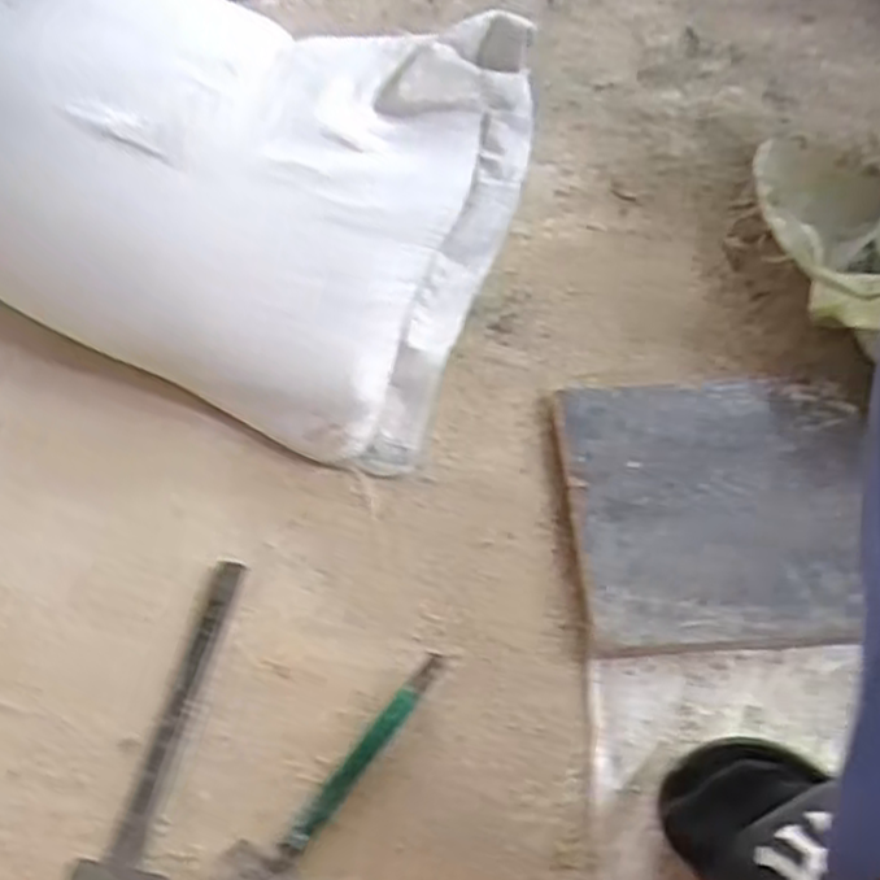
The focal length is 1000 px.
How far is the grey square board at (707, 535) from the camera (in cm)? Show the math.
Endpoints: (566, 517), (860, 517)
Real size ≈ 23.1 cm
Size in the image = 860 − 566 = 294 px
Distance from the camera = focal length × real size / size in the image = 1000 × 23.1 / 294 = 78.6 cm
